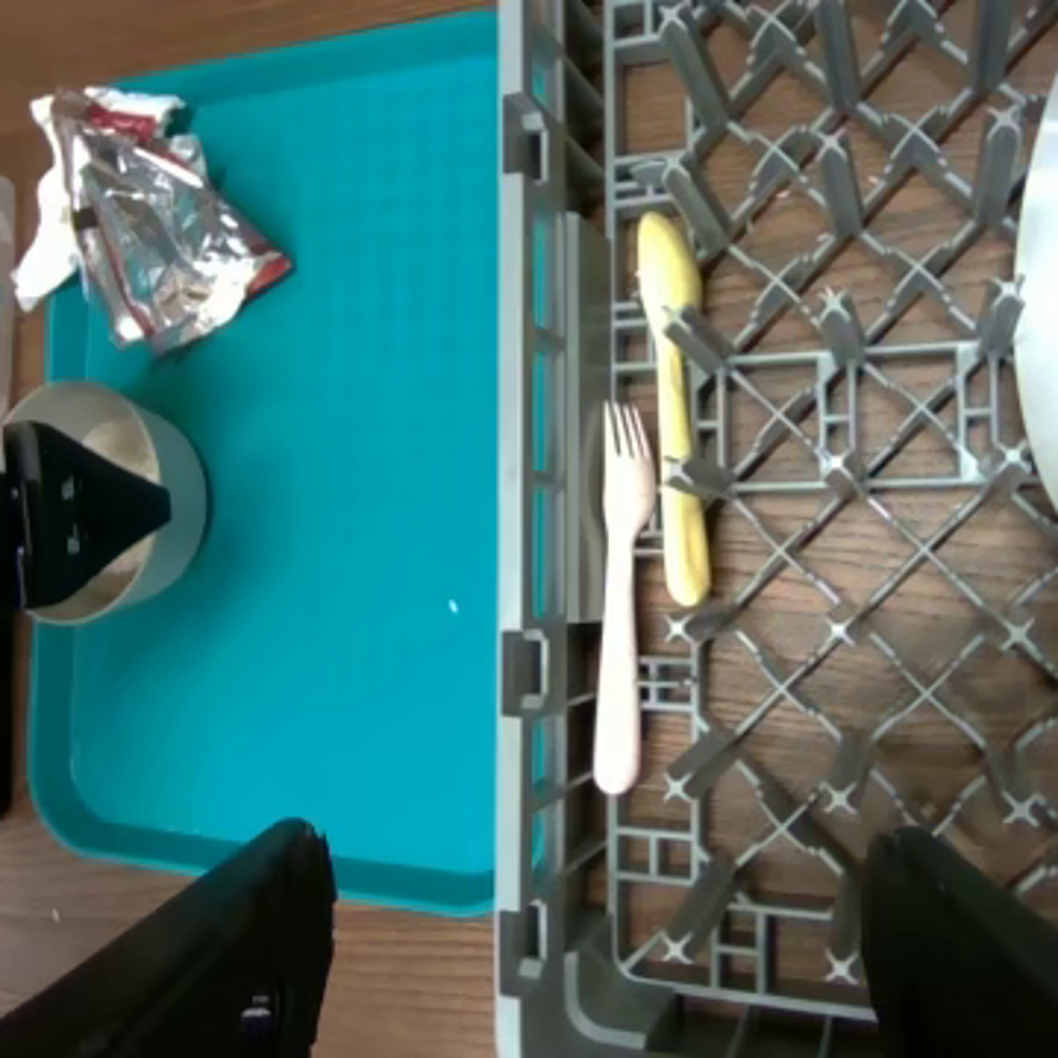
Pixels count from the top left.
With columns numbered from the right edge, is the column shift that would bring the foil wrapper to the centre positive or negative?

negative

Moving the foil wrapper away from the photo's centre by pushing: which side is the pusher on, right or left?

right

